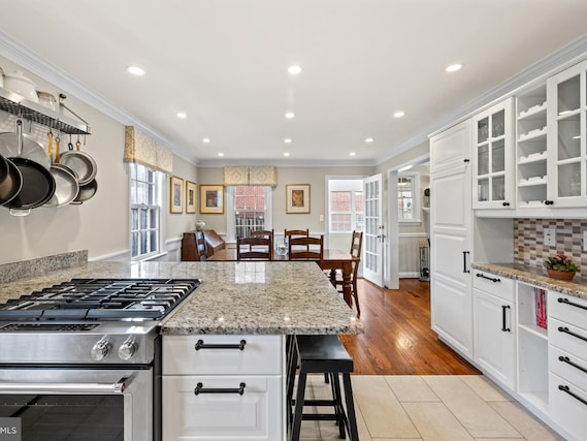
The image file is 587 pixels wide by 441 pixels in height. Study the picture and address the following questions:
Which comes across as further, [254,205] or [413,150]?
[254,205]

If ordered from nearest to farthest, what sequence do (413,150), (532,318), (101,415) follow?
(101,415) → (532,318) → (413,150)

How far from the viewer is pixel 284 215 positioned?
19.6 feet

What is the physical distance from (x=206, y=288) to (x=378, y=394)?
152 cm

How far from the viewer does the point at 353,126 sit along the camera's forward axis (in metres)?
3.67

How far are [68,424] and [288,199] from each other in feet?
16.9

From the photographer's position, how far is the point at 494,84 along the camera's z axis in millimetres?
2567

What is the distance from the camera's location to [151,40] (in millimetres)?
1782

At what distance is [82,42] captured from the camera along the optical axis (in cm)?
178

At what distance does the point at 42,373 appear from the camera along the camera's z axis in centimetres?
93

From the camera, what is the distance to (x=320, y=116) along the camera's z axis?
10.7ft

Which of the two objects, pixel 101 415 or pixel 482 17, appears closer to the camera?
pixel 101 415

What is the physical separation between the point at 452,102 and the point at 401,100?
53 cm

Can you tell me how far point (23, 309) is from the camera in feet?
3.53

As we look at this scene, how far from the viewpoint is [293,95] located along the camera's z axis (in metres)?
2.67

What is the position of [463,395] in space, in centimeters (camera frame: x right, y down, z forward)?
(121, 125, 218)

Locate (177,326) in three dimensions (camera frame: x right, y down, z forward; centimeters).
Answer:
(-41, 37, 102)

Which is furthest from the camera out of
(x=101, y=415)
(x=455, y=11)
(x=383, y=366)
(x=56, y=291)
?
(x=383, y=366)

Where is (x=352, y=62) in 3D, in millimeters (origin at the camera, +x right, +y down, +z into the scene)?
(409, -1114, 2113)

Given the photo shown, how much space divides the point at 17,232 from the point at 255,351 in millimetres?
1799

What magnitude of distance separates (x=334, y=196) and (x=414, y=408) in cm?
499

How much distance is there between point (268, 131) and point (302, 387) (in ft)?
10.5
